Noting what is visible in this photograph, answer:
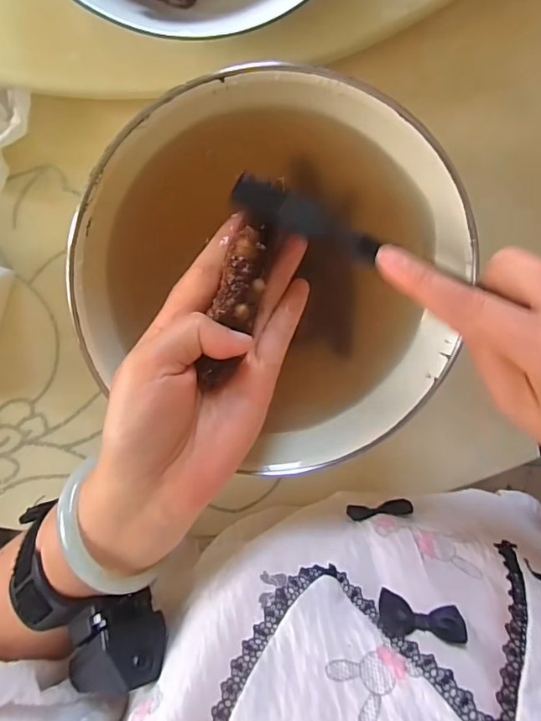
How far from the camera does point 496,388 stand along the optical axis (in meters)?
0.231

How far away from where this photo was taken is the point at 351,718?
0.651 ft

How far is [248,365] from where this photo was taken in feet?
0.807

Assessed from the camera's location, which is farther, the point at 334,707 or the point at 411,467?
the point at 411,467

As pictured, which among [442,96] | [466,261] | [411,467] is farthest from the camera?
[411,467]

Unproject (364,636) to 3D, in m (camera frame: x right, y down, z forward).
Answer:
(0.039, 0.115, 0.222)

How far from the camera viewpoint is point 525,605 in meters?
0.222

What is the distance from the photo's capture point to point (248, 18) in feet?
0.698

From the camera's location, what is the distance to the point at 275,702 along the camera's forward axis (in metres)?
0.202

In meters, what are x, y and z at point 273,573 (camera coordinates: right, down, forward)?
(0.001, 0.106, 0.262)

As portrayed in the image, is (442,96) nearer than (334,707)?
No

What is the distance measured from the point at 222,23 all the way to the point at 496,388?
212mm

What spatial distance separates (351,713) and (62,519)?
5.83 inches

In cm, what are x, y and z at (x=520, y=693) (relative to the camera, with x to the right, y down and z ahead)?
(9.2, 12.2, 19.9)

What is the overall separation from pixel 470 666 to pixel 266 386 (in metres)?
0.150

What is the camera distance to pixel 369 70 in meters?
0.285

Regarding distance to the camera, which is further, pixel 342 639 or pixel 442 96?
pixel 442 96

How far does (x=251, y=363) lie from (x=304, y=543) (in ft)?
0.364

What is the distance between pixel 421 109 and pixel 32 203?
25.5cm

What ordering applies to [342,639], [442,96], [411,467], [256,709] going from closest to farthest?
[256,709] < [342,639] < [442,96] < [411,467]

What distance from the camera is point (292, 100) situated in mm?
227

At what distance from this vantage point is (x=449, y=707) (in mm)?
199

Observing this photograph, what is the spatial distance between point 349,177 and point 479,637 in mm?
241
